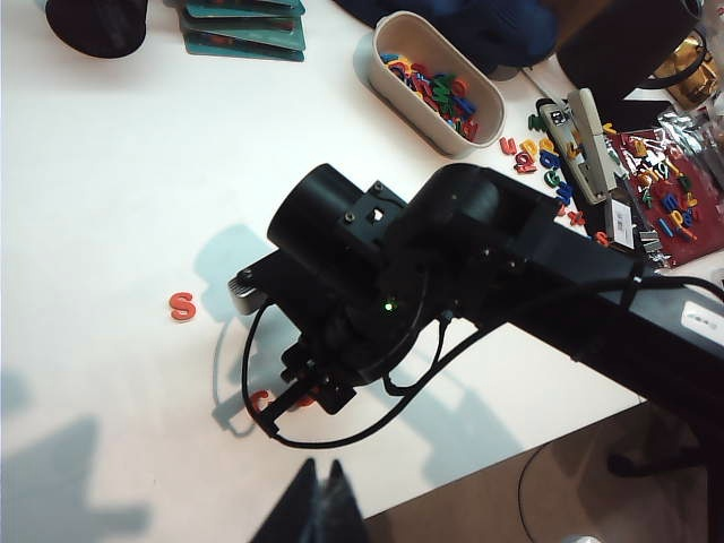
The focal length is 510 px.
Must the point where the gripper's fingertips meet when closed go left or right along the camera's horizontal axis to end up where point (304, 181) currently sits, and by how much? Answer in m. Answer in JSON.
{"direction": "left", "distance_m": 0.028}

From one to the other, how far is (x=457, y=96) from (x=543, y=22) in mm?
165

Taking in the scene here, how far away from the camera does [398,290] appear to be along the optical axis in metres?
0.26

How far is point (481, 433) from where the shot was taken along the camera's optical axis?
1.748ft

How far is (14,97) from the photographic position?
434 millimetres

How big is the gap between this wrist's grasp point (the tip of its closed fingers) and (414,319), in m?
0.17

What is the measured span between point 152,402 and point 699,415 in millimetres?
368

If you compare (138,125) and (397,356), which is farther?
(138,125)

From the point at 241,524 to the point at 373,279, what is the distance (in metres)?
0.26

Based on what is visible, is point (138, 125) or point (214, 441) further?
point (138, 125)

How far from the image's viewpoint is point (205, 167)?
1.612 ft

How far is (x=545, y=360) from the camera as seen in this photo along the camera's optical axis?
0.60 meters

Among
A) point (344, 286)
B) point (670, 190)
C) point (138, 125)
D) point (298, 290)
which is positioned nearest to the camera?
point (344, 286)

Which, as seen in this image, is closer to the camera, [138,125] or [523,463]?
[138,125]

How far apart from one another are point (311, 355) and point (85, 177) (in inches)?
10.05

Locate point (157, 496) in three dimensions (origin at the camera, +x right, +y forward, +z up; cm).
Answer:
(-16.1, 39.0, -16.9)

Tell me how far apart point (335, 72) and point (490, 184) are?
417mm

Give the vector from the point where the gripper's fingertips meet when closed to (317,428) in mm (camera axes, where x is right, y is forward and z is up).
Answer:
(-39, 364, -101)

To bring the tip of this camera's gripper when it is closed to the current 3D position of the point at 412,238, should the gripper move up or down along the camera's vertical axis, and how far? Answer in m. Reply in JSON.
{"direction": "up", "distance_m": 0.054}

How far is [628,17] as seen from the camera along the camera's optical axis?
704 mm

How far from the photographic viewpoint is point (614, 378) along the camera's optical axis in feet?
0.76

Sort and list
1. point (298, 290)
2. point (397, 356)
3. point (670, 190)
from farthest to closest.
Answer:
point (670, 190)
point (298, 290)
point (397, 356)

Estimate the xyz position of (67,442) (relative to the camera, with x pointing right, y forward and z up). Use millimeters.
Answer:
(-221, 375, -124)

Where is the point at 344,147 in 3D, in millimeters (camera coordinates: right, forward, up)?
(-30, 573, 140)

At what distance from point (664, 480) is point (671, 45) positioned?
1.48 m

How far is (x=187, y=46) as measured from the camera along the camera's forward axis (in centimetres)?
52.3

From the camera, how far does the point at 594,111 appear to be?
0.70m
